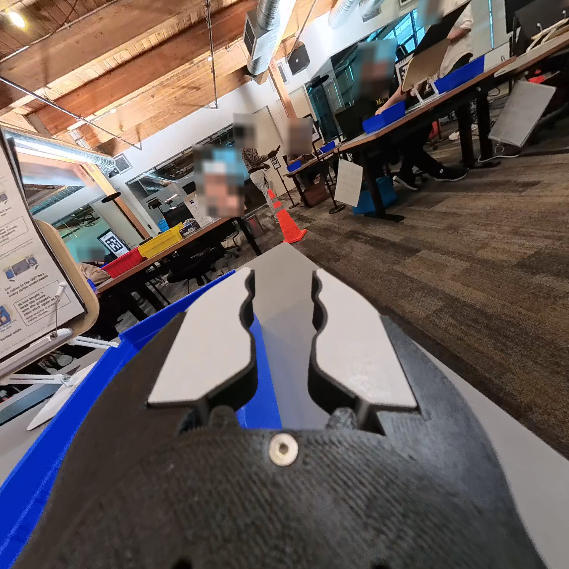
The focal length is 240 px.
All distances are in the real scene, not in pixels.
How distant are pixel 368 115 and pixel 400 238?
1403mm

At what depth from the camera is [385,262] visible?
1712mm

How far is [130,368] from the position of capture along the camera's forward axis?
0.07 metres

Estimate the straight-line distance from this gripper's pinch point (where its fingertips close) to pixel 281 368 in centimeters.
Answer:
18.9

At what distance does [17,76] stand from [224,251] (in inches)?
144.08

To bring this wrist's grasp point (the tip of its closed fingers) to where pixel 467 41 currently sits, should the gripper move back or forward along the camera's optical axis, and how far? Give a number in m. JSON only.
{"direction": "forward", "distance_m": 3.142}

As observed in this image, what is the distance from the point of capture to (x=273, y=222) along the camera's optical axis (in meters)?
4.87

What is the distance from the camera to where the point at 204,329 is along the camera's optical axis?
0.284ft

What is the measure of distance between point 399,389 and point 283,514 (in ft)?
0.14

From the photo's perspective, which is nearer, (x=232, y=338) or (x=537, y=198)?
(x=232, y=338)

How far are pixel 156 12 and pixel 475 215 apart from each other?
454.3 cm

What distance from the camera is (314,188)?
165.41 inches

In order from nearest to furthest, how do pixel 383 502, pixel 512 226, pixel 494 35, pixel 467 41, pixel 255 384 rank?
pixel 383 502, pixel 255 384, pixel 512 226, pixel 467 41, pixel 494 35

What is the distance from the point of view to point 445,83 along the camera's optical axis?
74.26 inches

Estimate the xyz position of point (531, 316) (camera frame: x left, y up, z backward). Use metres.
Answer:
(-0.959, -0.123, -0.928)

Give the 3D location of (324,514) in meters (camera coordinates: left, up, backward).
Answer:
(-0.007, -0.041, -0.042)

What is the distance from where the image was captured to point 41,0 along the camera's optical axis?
8.527ft

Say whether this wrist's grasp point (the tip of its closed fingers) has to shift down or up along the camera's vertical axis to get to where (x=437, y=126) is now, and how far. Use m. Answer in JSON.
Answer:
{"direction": "up", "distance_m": 2.572}

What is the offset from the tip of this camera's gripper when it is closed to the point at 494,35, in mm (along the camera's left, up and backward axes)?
(-4246, 5031, -4688)

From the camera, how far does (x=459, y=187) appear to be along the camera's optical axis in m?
2.17

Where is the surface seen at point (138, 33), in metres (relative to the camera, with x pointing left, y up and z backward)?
(1.937, 3.318, -3.161)

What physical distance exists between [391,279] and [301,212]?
3.10 metres

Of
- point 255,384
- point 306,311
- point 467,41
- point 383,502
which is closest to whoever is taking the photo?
point 383,502

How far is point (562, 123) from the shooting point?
2.25 m

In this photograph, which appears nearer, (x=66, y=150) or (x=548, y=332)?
(x=548, y=332)

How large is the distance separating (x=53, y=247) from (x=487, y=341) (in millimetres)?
1339
